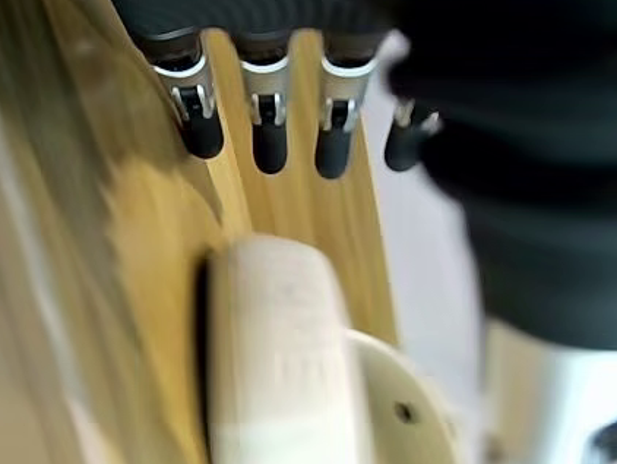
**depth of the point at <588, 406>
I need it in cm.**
Around 7.9 centimetres.

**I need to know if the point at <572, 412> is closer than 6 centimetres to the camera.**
no

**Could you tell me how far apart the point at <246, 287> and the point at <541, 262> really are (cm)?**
~7.8 centimetres

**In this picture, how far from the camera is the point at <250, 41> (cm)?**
It's 9.6 centimetres away.

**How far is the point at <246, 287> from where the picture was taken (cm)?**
Somewhere near 12.1 centimetres.

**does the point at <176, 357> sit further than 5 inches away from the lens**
no

